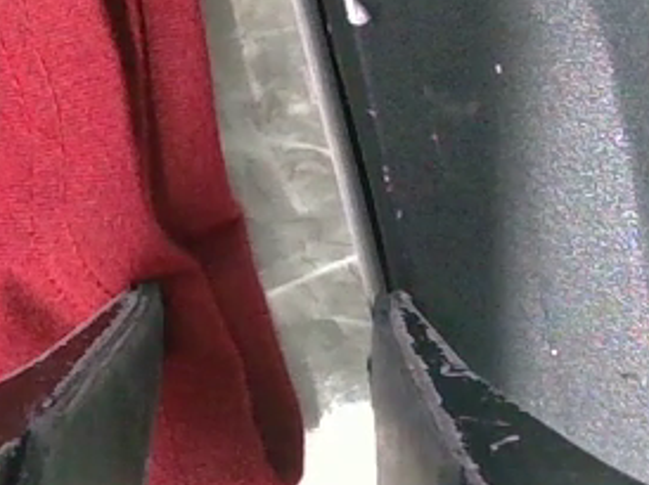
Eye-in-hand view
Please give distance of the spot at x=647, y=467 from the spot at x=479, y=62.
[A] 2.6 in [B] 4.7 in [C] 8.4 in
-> [A] 2.6 in
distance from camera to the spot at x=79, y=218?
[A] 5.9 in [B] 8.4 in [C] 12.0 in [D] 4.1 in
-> [A] 5.9 in
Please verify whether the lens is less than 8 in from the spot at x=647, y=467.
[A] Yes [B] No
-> [A] Yes
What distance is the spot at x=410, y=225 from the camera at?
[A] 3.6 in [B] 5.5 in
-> [B] 5.5 in
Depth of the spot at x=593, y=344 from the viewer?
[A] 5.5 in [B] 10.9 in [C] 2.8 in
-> [A] 5.5 in
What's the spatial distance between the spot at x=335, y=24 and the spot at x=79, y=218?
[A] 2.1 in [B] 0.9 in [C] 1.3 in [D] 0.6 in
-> [A] 2.1 in
